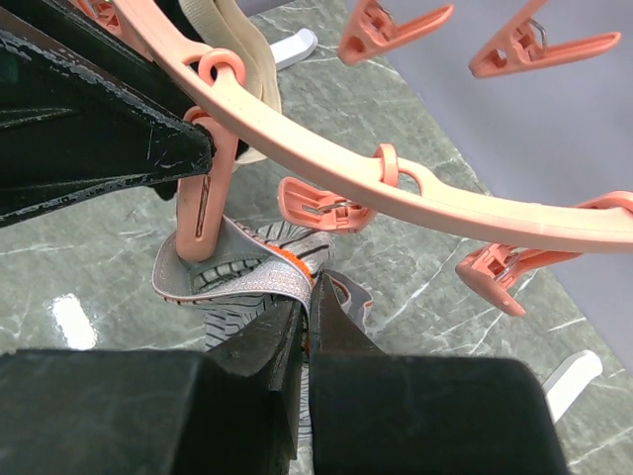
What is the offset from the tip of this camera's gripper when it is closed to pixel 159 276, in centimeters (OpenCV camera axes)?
(-5.3, -0.4, -1.2)

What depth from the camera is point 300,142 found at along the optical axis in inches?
4.02

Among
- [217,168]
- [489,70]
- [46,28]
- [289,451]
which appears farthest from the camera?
[489,70]

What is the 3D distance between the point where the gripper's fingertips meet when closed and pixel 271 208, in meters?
0.350

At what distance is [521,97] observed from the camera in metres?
0.464

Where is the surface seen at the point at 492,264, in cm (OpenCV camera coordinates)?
(6.1, 1.1, 14.1)

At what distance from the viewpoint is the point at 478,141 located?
21.58 inches

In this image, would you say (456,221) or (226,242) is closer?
(456,221)

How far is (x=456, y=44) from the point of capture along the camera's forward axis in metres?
0.504

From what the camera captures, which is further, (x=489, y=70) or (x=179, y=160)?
(x=489, y=70)

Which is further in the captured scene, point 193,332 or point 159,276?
point 193,332

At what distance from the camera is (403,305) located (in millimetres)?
486

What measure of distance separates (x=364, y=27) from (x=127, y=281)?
382mm

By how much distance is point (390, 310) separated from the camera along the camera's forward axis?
18.95 inches

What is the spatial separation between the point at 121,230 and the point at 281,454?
1.436ft

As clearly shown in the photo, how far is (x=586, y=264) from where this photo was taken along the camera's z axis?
1.633 feet

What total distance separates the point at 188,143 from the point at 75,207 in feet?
1.362

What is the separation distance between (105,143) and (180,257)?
0.180 ft

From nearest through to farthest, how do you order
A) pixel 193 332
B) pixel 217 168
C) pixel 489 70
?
pixel 217 168 < pixel 489 70 < pixel 193 332

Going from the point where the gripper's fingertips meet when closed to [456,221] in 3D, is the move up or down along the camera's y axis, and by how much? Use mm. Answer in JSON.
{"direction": "up", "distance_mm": 22}

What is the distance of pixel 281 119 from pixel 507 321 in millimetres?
497

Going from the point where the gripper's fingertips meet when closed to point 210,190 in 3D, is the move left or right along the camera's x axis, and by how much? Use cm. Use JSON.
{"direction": "left", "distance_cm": 3.2}

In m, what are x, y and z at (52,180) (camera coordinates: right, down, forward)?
(-0.072, -0.015, 0.102)

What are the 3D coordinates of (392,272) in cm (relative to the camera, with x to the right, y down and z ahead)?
(8.7, 4.7, 49.7)

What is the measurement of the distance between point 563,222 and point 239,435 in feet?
0.295

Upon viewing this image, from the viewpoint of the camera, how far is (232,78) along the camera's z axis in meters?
0.108

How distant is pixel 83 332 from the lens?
0.407m
